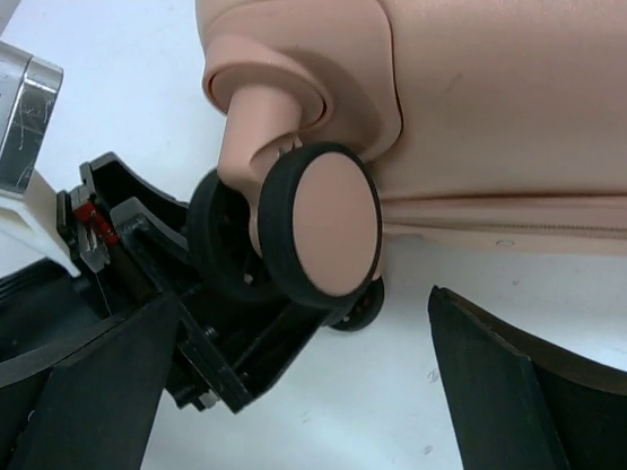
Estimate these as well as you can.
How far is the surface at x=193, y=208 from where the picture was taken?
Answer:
6.3 inches.
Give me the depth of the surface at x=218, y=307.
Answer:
7.1 inches.
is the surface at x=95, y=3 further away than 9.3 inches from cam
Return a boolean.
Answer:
True
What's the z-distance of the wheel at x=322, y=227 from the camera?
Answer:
6.0 inches.
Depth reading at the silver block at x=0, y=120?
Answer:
5.4 inches.
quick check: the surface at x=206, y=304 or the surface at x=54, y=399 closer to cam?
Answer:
The surface at x=54, y=399.
